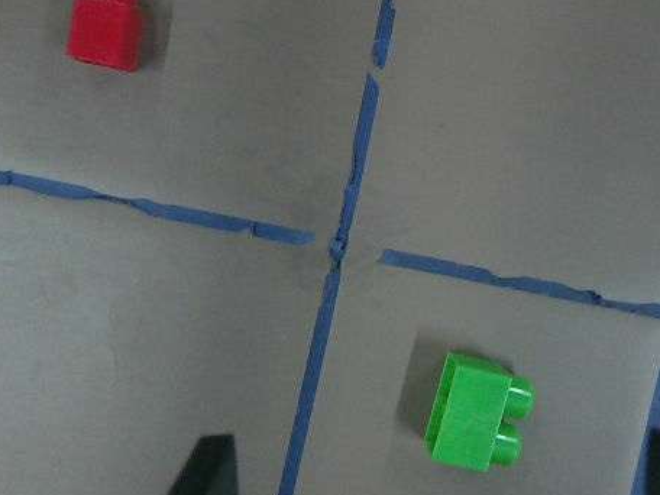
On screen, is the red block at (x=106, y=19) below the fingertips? no
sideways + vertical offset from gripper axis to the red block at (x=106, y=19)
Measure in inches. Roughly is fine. 7 to the left, 5 up
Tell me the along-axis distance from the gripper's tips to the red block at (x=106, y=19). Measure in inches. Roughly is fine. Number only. 10
